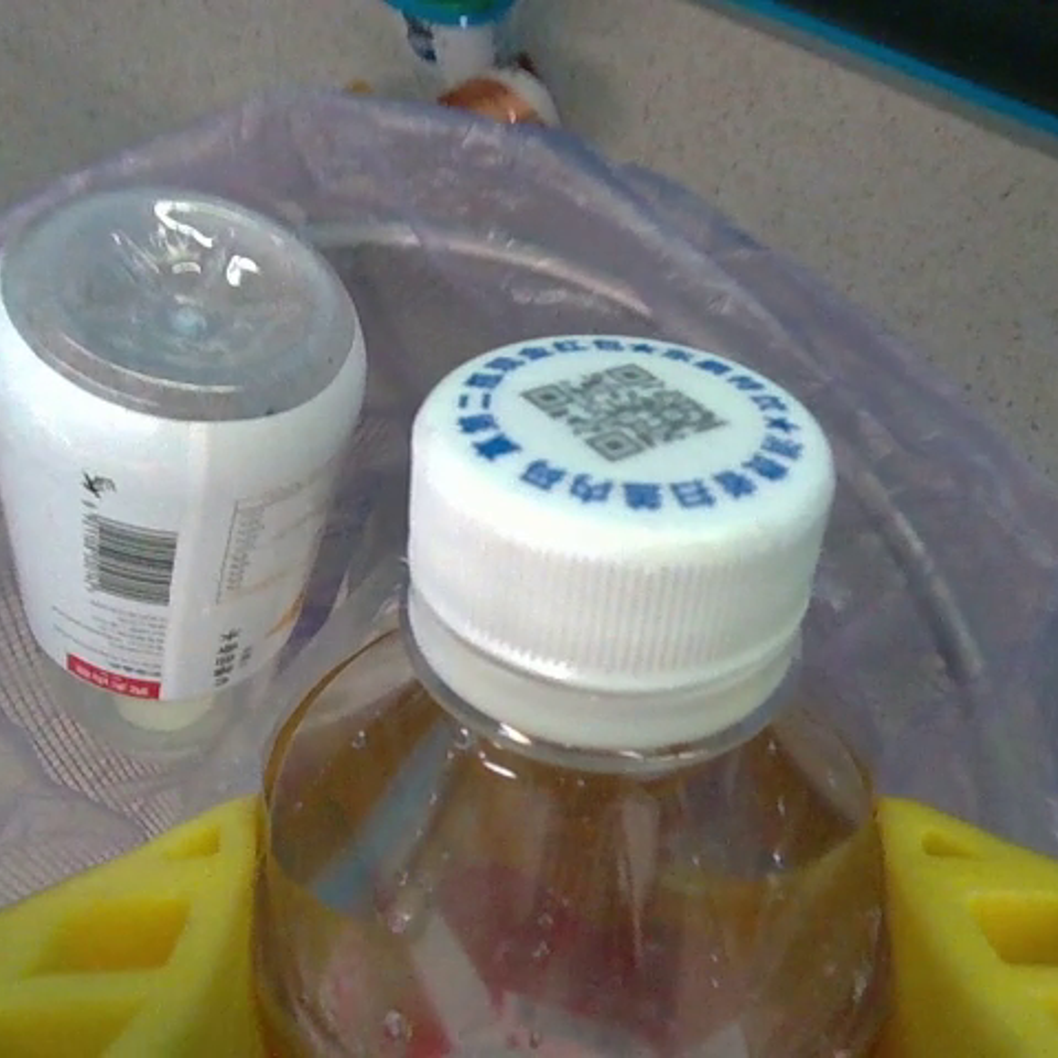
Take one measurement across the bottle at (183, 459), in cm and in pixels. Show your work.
Actual size ≈ 6.4 cm
Endpoints: (2, 498), (353, 423)
Size in pixels = √((353 − 2)² + (498 − 423)²) = 359 px
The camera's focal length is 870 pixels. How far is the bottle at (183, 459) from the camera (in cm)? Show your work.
Depth = focal length × actual size ÷ size in pixels = 870 × 6.4 ÷ 359 = 15.5 cm
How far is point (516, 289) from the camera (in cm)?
18.0
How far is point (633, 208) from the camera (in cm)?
15.9
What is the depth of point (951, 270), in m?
0.482
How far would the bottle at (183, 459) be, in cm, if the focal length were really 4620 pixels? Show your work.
Depth = focal length × actual size ÷ size in pixels = 4620 × 6.4 ÷ 359 = 82.4 cm
